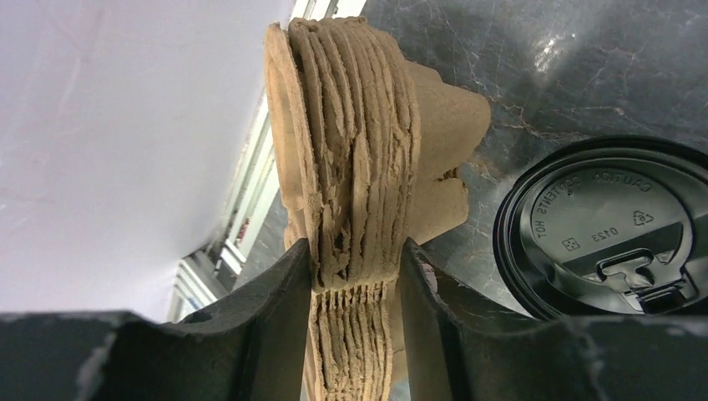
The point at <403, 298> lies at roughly 4.8 inches from the camera.
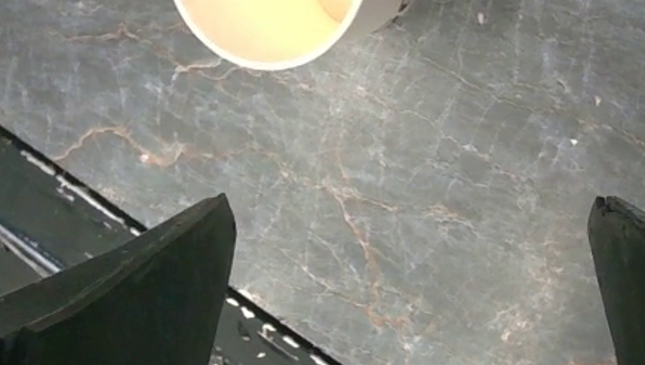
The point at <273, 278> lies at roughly 16.3 inches from the camera.
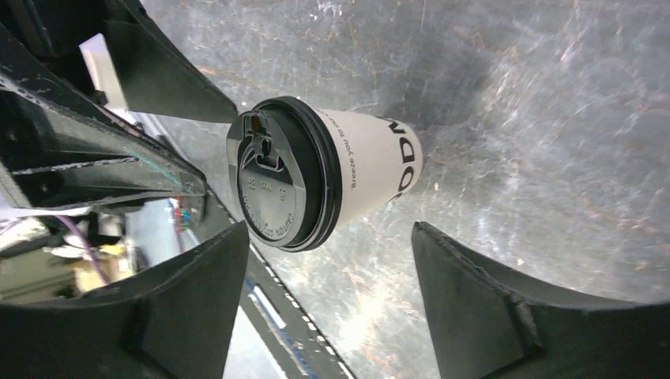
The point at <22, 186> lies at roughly 6.0 inches from the camera.
